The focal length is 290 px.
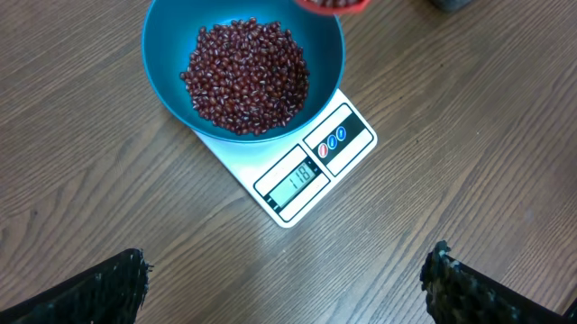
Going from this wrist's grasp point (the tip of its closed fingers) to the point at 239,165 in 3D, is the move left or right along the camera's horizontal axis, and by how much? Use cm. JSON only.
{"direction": "left", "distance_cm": 5.2}

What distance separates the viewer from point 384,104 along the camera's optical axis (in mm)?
362

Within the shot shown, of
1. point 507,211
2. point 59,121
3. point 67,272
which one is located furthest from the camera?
point 507,211

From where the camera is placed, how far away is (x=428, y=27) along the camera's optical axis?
38.7 cm

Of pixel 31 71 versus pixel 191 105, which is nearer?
pixel 191 105

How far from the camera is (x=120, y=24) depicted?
0.333 m

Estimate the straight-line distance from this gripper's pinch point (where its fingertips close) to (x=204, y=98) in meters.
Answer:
0.225

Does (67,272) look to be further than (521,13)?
No

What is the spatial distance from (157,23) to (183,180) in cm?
15.4

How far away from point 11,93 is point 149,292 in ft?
0.841

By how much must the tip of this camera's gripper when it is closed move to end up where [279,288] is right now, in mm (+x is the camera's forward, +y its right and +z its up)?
(218, -10, -101)

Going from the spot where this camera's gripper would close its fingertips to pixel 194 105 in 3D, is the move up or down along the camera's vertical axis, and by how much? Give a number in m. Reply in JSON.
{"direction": "up", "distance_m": 0.088}

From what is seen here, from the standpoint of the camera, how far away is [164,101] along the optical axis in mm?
225

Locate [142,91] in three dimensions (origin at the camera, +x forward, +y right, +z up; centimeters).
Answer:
(32.6, -16.5, 8.0)

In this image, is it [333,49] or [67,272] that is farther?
[67,272]

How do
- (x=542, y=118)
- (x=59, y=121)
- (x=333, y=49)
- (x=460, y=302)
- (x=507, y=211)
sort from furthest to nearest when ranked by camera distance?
(x=542, y=118) → (x=507, y=211) → (x=59, y=121) → (x=333, y=49) → (x=460, y=302)

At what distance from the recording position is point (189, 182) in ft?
1.041

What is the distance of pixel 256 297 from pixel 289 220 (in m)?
0.088

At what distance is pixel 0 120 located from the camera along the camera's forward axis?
302 millimetres

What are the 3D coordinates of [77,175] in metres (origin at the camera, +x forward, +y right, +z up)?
(0.303, -0.222, -0.014)

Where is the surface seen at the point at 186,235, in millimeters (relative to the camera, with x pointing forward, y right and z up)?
(308, -110, -77)

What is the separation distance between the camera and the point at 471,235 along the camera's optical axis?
351 mm

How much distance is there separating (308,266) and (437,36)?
1.115 feet

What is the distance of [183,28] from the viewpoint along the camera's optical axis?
0.278 meters

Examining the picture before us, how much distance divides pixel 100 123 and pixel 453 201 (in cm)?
41.5

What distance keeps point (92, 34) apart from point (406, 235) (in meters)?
0.426

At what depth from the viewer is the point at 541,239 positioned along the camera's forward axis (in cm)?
36.3
